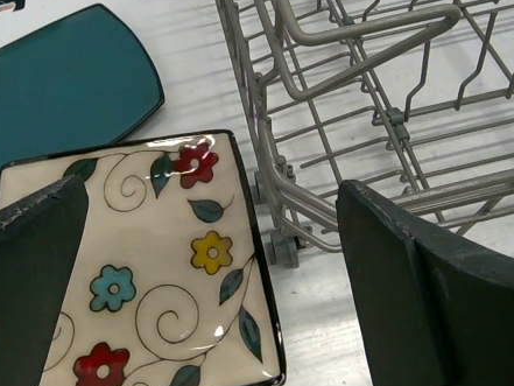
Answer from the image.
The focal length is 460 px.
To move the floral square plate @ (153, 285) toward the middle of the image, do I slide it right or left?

right

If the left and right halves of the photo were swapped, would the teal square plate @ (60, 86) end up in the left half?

no

